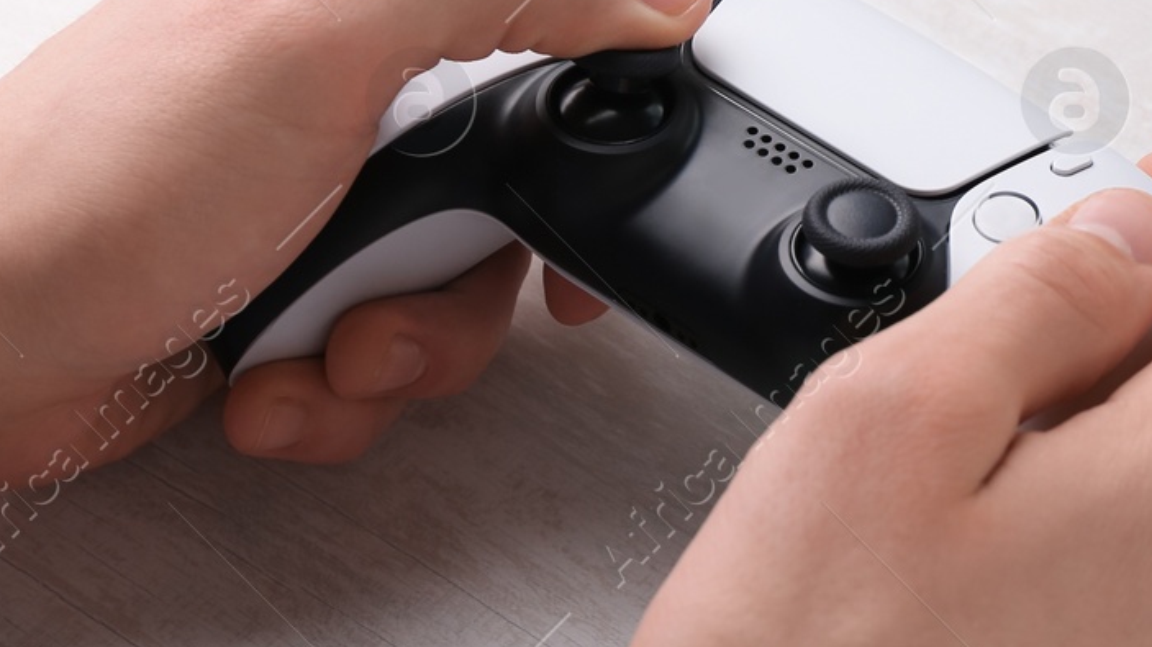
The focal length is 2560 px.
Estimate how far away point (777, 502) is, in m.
0.340
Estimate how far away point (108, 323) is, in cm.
38.8
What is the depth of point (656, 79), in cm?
39.9
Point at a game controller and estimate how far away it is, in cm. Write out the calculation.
Location: (708, 177)
Edges: (212, 343), (1141, 171)
Span in the image = √((1141 - 212)² + (343 - 171)²) = 945 px
Physical span ≈ 14.5 cm
Depth = focal length · physical span / span in the image = 2560 · 14.5 / 945 = 39.3 cm
